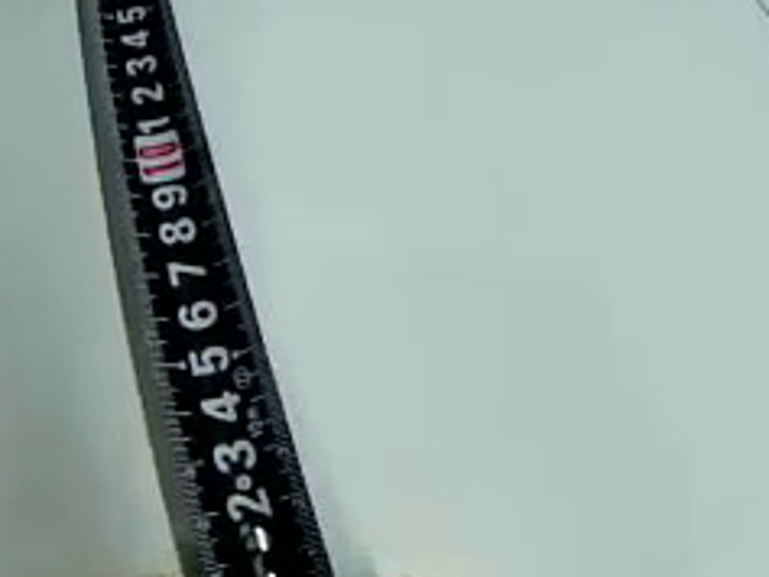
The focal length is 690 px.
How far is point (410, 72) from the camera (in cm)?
18.7
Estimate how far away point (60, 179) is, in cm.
16.0
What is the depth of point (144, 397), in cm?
14.0
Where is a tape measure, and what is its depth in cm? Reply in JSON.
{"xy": [228, 465], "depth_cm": 12.5}
